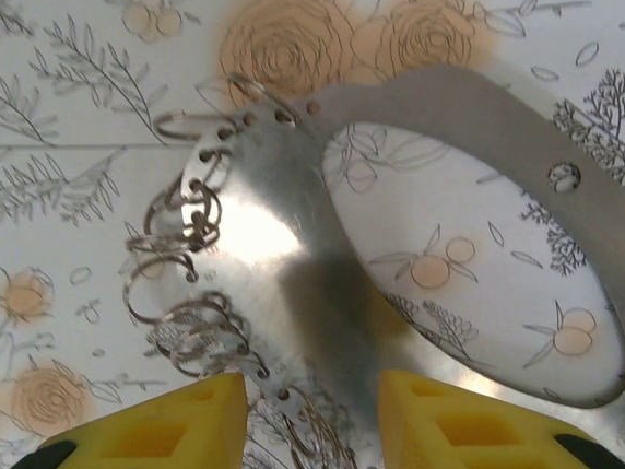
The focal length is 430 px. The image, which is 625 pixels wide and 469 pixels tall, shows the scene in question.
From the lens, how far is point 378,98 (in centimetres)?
12.7

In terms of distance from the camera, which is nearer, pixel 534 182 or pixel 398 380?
pixel 398 380

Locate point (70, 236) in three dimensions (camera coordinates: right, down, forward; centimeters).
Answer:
(-8.1, 0.1, 14.1)

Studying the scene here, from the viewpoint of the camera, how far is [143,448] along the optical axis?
72mm

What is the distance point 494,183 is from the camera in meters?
0.127

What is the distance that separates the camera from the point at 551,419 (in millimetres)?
67

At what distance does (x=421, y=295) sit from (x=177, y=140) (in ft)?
0.298

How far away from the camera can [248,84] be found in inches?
5.11

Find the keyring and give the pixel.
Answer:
(204, 337)

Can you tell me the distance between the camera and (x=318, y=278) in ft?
0.443

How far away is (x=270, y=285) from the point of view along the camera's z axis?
137 millimetres

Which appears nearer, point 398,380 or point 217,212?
point 398,380

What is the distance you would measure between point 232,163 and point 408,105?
0.185 ft

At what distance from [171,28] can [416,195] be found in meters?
0.091

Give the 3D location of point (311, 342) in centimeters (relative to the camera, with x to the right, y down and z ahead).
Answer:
(0.0, 3.5, 13.8)

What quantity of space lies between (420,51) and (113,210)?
10.8 centimetres

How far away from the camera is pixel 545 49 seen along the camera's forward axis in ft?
0.396

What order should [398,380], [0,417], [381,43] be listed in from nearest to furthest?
[398,380] < [381,43] < [0,417]
